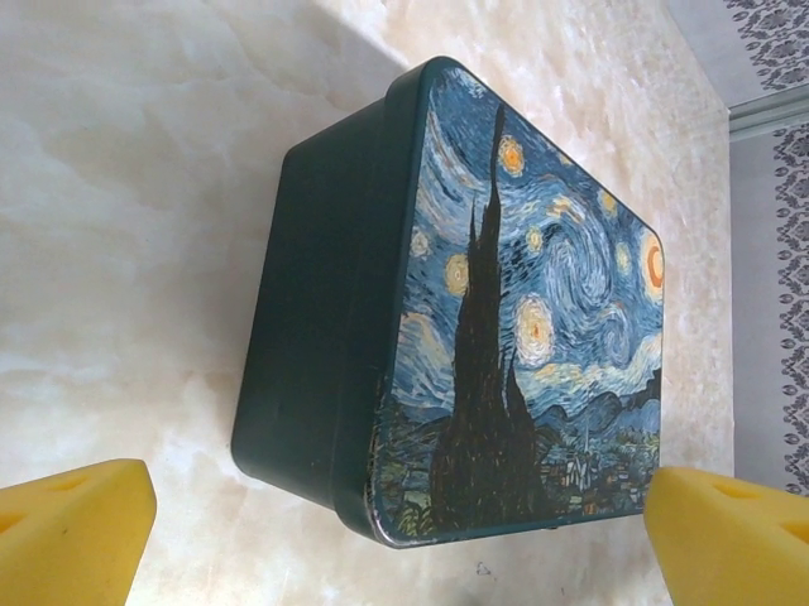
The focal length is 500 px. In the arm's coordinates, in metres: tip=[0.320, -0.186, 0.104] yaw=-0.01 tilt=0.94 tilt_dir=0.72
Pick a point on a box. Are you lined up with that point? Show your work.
Box: at (506, 316)
Spot straight below the gripper: (195, 438)
Offset right in the image ~ 0.058 m
Offset up in the image ~ 0.038 m
Image right, in the arm's axes = (cos(yaw), sin(yaw)) = (cos(-0.01), sin(-0.01)) = (1.000, -0.010)
Image up, in the arm's axes = (-sin(yaw), cos(yaw)) = (0.010, 1.000)
Move = offset right * image right + offset up * image up = 0.058 * (1.000, -0.010) + 0.038 * (0.010, 1.000) = (0.058, 0.037) m
New position = tip + move = (0.320, -0.186) + (0.058, 0.037) = (0.378, -0.149) m
Length of the move = sqrt(0.058**2 + 0.037**2) = 0.069 m
Lined up (within 0.02 m)? 0.069 >= 0.02, so no
